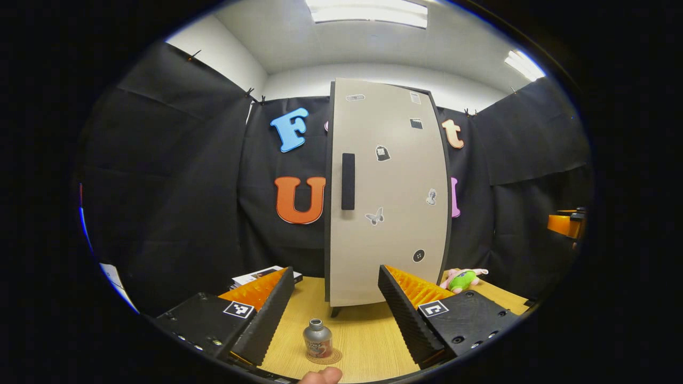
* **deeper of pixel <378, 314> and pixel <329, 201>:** Pixel <378, 314>.
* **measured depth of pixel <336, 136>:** 397 mm.
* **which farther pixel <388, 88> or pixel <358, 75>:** Pixel <358, 75>.
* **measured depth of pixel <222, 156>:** 763 mm.
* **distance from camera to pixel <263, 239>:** 864 mm.
